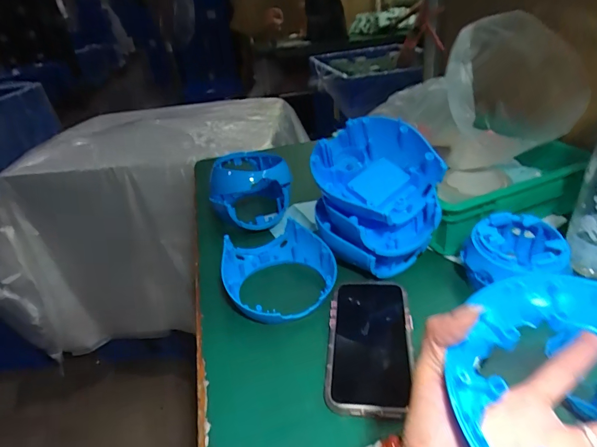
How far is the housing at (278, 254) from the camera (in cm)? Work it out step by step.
Endpoints: (220, 271), (337, 271)
Actual span ≈ 14.3 cm
Span in the image = 337 - 220 = 117 px
Focal length ≈ 390 px
Depth = focal length × actual span / span in the image = 390 × 14.3 / 117 = 47.7 cm
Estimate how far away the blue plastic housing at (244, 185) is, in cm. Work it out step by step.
Endpoints: (209, 191), (290, 191)
Actual span ≈ 13.3 cm
Span in the image = 290 - 209 = 81 px
Depth = focal length × actual span / span in the image = 390 × 13.3 / 81 = 64.0 cm
